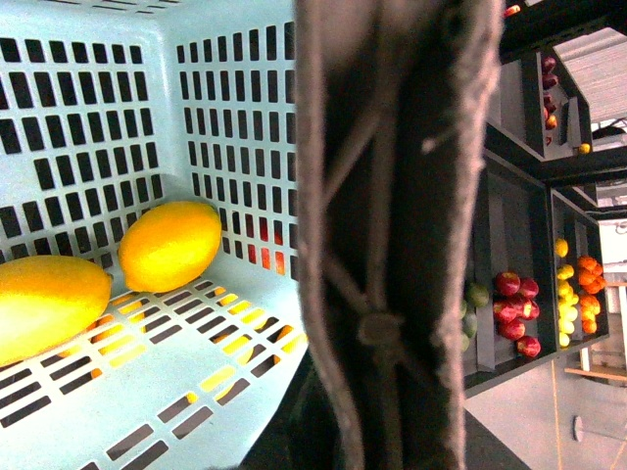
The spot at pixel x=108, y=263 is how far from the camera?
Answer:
The depth is 15 centimeters.
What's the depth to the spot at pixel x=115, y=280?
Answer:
I'd say 15 centimeters.
